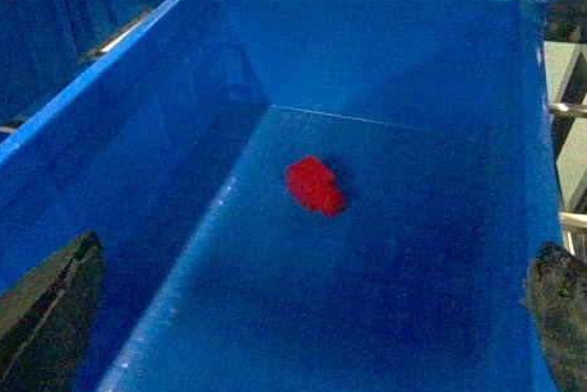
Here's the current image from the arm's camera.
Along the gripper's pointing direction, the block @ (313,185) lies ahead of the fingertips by 30.9 centimetres.
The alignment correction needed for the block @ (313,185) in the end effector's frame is 2.7 centimetres right and 20.9 centimetres down.
